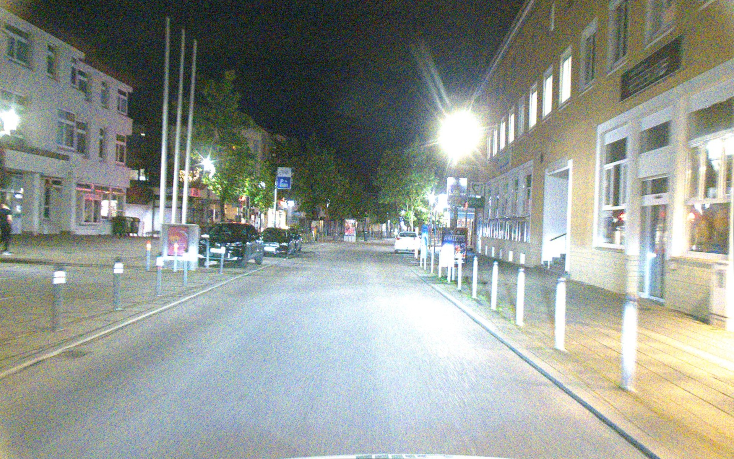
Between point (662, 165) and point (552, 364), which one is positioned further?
point (662, 165)

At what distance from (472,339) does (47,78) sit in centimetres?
3435

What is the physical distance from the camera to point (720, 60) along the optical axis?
11.2 meters

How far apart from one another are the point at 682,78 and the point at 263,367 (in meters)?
10.6

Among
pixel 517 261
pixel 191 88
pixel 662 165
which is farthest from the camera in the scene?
pixel 517 261

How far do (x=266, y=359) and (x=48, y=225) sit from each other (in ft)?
119

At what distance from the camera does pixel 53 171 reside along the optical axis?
3475cm

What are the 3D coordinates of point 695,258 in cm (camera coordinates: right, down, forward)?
(622, 60, 1190)

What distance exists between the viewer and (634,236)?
15207 millimetres

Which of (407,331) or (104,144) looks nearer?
(407,331)

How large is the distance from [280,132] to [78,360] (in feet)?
186

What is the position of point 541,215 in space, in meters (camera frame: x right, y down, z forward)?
(6.82, -0.41, 25.01)

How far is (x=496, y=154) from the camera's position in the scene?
3858 cm

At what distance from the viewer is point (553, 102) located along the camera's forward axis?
2356 cm

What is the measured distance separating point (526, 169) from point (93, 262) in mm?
18485

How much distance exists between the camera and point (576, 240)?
65.0 ft

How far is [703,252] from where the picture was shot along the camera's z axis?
40.5 feet

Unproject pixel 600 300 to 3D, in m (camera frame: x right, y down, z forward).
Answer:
(5.19, 1.62, 14.05)

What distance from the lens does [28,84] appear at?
33449mm

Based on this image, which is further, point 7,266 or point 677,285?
point 7,266

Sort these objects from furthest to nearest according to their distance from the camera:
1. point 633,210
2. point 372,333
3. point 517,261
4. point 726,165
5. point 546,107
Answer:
point 517,261 > point 546,107 > point 633,210 > point 726,165 > point 372,333

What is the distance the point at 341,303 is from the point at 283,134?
50.7 metres

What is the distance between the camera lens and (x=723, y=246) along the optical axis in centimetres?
1152
